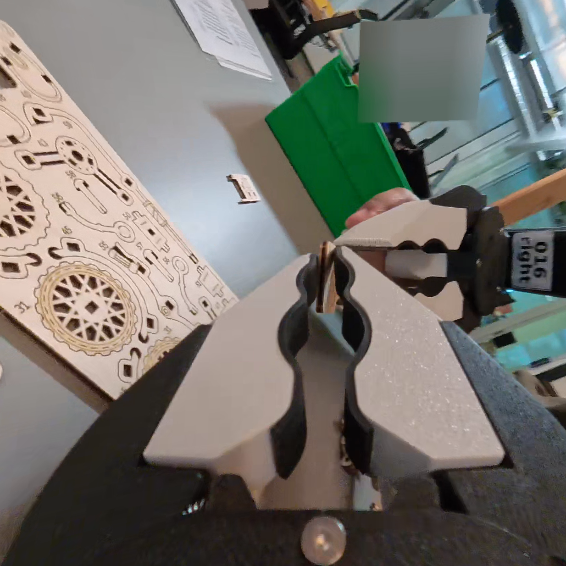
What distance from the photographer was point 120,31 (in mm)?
234

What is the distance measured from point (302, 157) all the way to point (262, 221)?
0.538ft

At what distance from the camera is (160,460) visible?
0.219 ft

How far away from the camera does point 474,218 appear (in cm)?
21.8

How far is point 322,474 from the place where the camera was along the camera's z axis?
0.680 feet

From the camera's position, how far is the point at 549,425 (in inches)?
2.48

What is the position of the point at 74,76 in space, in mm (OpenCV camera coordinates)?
(-91, -92, 182)

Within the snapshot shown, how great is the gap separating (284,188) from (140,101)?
173 millimetres

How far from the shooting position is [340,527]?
5.1 cm

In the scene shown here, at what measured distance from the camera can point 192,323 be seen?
0.559 feet

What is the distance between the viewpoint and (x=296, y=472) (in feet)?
0.621

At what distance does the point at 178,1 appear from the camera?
0.336m

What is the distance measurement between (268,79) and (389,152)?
21.3cm

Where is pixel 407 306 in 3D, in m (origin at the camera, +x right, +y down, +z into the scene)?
(0.035, 0.007, 0.097)

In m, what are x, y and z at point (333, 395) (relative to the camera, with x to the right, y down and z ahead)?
(0.039, 0.082, 0.263)
